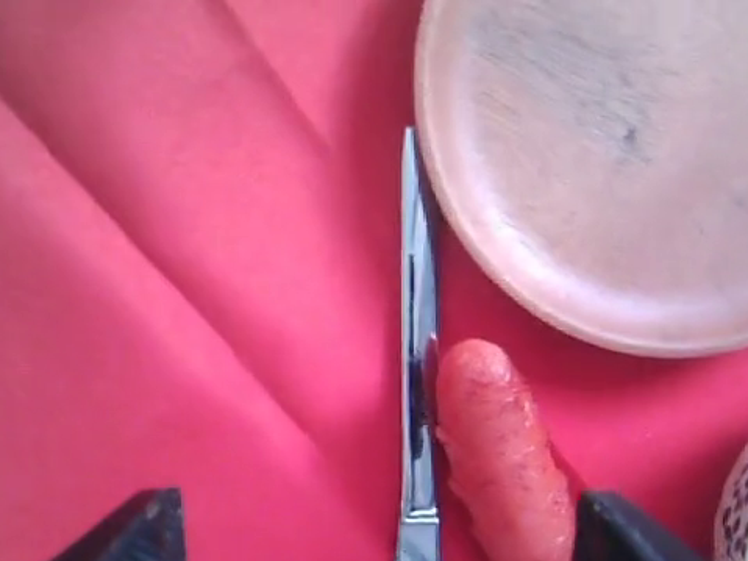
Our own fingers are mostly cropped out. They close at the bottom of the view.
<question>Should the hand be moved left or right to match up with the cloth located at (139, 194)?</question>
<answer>The cloth located at (139, 194) lies to the gripper's left.</answer>
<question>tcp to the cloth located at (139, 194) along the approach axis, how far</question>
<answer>Depth-wise, along the approach, the cloth located at (139, 194) lies in front of the fingers by 10.6 centimetres.</answer>
